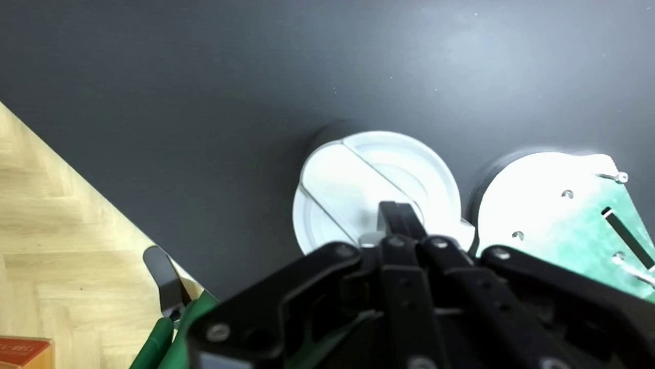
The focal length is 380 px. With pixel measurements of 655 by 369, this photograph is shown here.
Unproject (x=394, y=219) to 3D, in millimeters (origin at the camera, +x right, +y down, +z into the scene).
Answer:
(26, 13, 149)

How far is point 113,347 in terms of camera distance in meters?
1.253

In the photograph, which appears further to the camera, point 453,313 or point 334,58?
point 334,58

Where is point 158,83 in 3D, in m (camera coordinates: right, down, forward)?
(-0.183, -0.110, 0.402)

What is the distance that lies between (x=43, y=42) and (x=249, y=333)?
17.90 inches

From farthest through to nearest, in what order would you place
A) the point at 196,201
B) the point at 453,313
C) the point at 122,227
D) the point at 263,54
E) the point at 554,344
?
the point at 122,227 → the point at 196,201 → the point at 263,54 → the point at 453,313 → the point at 554,344

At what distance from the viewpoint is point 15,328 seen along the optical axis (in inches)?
48.51

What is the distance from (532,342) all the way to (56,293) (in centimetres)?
149.9

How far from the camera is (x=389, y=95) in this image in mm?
409

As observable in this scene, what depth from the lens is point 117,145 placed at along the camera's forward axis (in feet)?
1.356

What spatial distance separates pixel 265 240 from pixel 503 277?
34.9 centimetres

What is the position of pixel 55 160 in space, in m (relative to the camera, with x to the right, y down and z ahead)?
(-0.828, -0.078, 1.136)

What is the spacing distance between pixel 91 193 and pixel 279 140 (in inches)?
39.56

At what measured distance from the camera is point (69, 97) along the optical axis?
40.3cm

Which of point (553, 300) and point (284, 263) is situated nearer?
point (553, 300)

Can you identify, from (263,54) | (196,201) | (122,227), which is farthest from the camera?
(122,227)

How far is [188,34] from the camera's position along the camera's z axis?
1.291 feet

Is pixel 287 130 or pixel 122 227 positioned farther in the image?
pixel 122 227

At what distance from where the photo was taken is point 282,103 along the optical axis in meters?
0.408

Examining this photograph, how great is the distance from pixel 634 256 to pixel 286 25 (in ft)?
1.534

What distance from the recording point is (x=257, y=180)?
423mm

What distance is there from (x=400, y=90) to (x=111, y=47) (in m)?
0.309

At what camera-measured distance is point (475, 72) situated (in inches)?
16.04
